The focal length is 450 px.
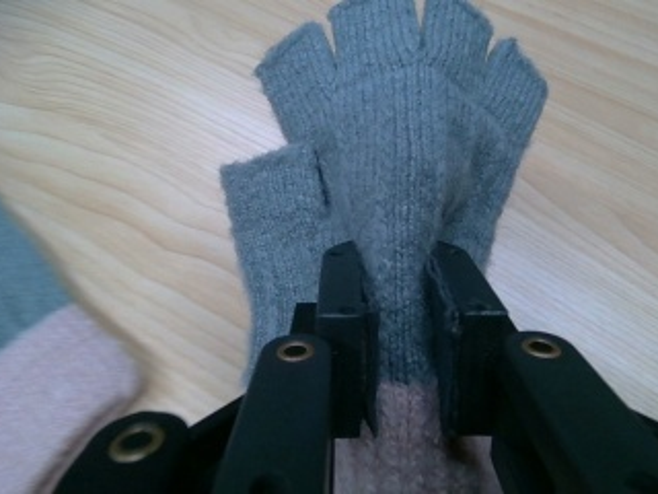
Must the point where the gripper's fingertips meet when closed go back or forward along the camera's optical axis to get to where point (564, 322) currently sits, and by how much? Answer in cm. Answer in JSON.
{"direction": "forward", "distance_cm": 7.6}

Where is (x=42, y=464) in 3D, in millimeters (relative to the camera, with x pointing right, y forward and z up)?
(-108, 174, -82)

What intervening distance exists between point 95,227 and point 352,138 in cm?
16.7

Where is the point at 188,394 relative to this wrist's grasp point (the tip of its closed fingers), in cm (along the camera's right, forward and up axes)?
(-7.3, 7.6, -5.4)

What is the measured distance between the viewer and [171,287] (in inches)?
8.16

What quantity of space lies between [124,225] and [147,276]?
0.102 feet

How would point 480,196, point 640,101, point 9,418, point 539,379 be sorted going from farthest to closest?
point 640,101 > point 9,418 > point 480,196 > point 539,379

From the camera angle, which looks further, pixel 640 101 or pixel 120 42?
pixel 120 42

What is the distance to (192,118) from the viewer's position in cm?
24.7

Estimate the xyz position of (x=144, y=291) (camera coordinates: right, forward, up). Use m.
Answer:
(-0.083, 0.207, -0.020)

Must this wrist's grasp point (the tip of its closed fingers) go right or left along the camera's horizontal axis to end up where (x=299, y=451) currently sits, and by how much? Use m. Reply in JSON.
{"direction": "left", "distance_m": 0.019}

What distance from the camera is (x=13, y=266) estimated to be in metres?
0.214

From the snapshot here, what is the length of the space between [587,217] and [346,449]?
0.576ft

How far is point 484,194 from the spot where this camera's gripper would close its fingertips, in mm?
45

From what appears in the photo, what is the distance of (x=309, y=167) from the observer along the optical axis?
0.132m

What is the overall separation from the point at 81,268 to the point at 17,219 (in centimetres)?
4.7

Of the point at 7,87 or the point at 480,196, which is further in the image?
the point at 7,87

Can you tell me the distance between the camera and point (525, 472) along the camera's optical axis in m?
0.063

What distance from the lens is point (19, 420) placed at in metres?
0.181

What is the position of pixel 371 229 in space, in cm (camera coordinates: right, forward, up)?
(0.9, 9.5, 0.4)

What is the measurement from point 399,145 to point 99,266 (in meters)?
0.171

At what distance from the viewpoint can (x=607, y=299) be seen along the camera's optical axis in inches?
7.49

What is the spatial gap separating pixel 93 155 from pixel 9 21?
0.423ft

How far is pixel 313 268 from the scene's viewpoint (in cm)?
13.1

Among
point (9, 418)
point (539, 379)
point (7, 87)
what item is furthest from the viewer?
point (7, 87)

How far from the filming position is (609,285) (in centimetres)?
19.3
